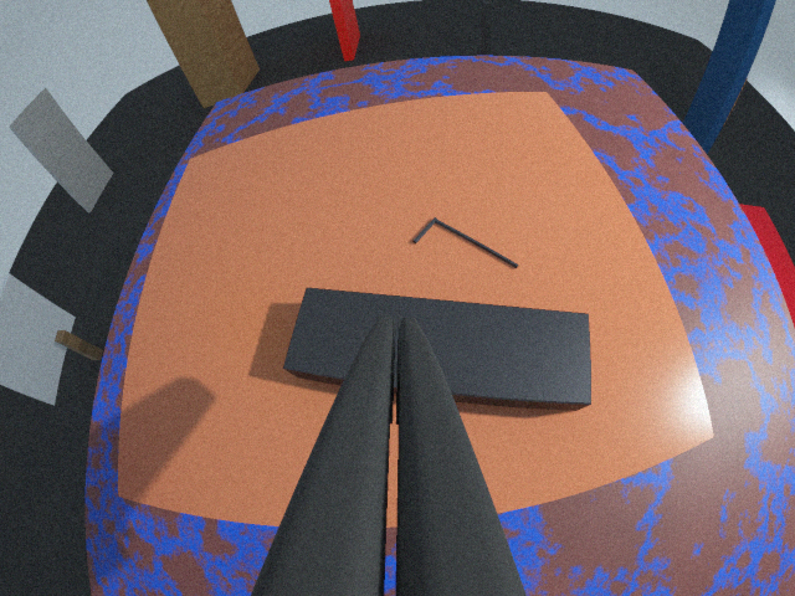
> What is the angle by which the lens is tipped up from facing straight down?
28 degrees
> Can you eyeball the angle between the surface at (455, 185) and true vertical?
90 degrees
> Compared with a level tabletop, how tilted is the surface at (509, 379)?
0 degrees
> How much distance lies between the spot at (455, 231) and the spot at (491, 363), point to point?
0.101 m
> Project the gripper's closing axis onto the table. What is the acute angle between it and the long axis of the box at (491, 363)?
8 degrees
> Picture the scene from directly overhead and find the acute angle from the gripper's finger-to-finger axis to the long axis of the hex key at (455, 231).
38 degrees
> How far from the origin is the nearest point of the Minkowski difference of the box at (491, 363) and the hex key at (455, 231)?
0.038 m
